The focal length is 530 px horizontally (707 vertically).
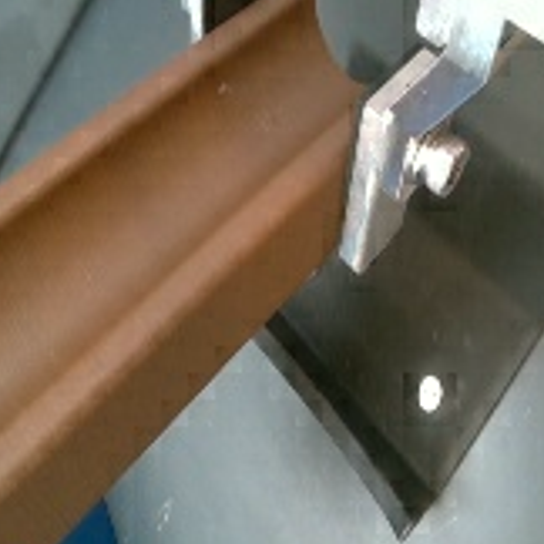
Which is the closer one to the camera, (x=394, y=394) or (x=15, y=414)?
(x=15, y=414)

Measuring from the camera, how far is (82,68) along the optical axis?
0.36 meters

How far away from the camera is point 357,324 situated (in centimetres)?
25.5

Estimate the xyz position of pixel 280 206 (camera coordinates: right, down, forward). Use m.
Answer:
(0.002, -0.011, 0.114)

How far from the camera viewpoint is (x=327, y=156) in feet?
0.40

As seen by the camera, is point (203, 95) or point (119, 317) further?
point (203, 95)

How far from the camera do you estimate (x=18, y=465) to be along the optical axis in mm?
88

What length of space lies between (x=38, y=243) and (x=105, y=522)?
0.730 feet

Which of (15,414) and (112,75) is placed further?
(112,75)

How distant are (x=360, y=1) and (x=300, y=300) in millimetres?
128

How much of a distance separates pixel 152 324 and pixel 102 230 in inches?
0.96

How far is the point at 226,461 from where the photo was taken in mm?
279

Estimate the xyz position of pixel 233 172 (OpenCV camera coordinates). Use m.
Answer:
(-0.010, -0.018, 0.130)

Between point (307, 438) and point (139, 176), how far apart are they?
0.556 ft

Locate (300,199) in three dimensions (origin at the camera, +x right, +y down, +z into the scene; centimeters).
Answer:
(0.6, -1.2, 11.7)

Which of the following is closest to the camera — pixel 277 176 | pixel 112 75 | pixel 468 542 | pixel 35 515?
pixel 35 515

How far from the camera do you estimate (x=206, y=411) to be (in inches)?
11.34

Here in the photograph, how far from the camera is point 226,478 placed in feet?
0.91

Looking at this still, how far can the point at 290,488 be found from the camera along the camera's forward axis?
26.4 cm

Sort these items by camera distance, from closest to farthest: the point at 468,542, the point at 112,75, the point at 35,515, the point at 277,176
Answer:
1. the point at 35,515
2. the point at 277,176
3. the point at 468,542
4. the point at 112,75

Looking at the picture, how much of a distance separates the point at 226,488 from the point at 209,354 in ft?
0.58

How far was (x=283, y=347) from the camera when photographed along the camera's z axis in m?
0.22
